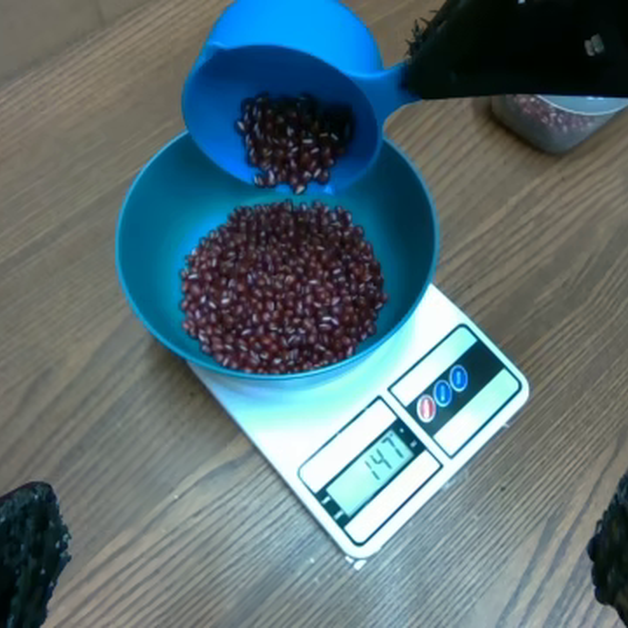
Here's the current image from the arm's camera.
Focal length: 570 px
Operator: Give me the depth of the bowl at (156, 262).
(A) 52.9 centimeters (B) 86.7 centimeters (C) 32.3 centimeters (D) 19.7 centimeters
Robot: C
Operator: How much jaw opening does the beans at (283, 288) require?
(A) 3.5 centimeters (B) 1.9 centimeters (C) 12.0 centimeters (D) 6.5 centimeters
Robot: C
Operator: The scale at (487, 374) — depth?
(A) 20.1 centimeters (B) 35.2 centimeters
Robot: B
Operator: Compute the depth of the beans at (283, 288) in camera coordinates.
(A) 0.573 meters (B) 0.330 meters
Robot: B
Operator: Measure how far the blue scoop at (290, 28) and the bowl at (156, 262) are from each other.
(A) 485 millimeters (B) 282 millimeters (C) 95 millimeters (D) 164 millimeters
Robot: D
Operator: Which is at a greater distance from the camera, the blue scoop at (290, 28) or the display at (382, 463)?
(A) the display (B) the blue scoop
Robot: A
